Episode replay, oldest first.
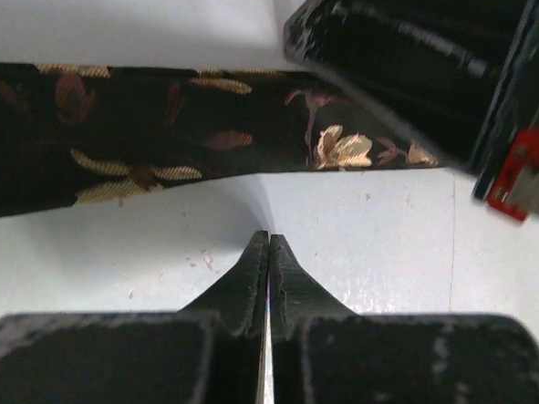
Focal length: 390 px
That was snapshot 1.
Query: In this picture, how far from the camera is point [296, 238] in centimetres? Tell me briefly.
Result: Maybe 16.1 centimetres.
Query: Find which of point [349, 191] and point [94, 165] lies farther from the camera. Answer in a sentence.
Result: That's point [349, 191].
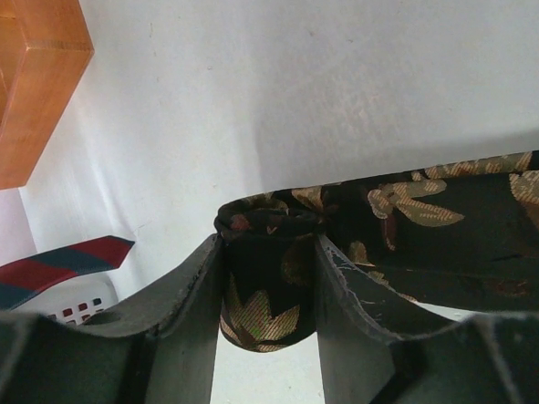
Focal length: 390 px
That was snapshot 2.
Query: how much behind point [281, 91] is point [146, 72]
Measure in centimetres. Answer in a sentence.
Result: It's 8.2 centimetres deeper.
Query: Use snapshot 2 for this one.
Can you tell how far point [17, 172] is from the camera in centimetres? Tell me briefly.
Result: Around 50.4 centimetres.
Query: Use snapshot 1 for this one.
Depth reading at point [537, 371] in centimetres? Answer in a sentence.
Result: The depth is 3.1 centimetres.
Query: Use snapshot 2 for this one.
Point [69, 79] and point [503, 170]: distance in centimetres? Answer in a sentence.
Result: They're about 34.6 centimetres apart.
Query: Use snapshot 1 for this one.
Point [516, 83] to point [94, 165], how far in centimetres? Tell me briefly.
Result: Roughly 10.3 centimetres in a straight line.
